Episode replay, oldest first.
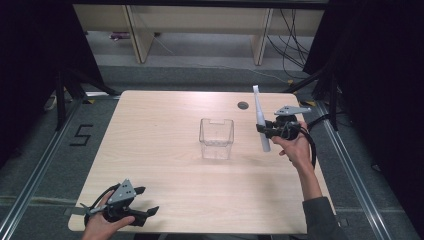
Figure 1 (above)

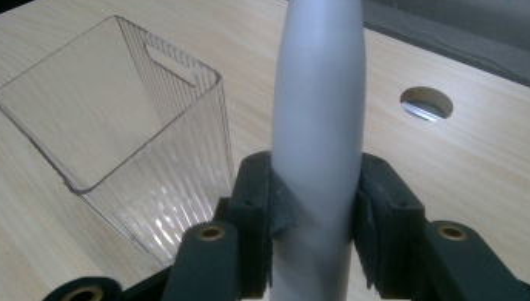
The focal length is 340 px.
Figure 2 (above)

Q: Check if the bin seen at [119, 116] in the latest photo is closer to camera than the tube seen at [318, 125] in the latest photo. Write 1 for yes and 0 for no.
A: 0
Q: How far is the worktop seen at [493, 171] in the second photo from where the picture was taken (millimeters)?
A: 267
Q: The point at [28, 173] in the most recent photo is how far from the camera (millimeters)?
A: 300
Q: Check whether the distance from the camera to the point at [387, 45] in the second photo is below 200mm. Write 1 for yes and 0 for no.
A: 0
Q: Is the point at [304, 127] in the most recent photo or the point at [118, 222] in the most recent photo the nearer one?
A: point at [304, 127] in the most recent photo
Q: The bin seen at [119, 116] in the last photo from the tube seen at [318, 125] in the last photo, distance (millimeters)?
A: 224
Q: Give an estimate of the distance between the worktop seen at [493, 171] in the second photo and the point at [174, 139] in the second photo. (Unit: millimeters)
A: 255
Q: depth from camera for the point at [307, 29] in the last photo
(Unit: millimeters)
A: 79
